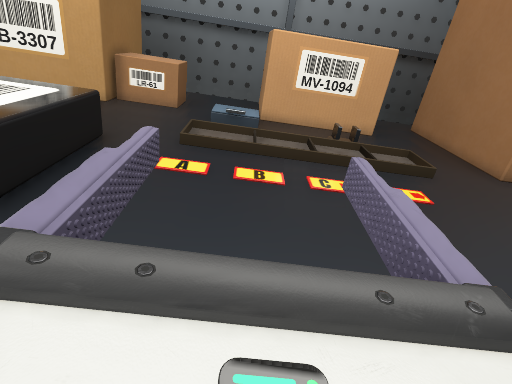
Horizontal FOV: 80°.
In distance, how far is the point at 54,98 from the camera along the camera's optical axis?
20.44 inches

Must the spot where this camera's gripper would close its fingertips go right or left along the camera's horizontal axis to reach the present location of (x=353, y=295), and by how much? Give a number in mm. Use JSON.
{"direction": "right", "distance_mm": 25}

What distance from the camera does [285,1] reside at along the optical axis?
1421 millimetres

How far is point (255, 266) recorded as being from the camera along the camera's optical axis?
0.08 metres

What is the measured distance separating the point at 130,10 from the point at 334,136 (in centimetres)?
82.4

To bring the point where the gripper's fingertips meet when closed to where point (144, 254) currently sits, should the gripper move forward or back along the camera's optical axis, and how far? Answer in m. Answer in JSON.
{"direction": "back", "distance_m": 0.132}

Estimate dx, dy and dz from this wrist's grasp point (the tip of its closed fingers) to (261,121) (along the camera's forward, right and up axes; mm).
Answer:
(819, 19, 216)

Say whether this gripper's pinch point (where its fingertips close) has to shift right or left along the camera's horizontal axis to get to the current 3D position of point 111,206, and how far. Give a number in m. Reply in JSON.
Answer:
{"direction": "left", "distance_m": 0.063}

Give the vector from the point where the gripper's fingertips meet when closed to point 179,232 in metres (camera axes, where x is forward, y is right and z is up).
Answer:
(0.189, -0.100, -0.076)

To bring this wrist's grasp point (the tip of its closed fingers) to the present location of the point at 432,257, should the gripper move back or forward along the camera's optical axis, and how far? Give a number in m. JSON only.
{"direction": "back", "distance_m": 0.093}

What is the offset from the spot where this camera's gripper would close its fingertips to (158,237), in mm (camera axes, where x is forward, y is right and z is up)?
(173, -122, -80)

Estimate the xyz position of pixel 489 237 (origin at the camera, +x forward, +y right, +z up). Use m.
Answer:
(0.511, 0.394, -0.077)

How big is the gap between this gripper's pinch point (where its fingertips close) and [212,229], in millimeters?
227

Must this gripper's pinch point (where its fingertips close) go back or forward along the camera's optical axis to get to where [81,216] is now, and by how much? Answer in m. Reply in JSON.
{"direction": "back", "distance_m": 0.098}

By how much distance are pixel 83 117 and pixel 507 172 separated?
3.335ft

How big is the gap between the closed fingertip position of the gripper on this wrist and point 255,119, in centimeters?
69.5

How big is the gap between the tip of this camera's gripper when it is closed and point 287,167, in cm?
46.8

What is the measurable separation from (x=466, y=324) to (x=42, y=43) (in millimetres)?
1146

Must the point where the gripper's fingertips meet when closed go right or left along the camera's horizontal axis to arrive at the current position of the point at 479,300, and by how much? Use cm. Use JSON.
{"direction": "right", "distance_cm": 5.9}

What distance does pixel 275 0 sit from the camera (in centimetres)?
141.9
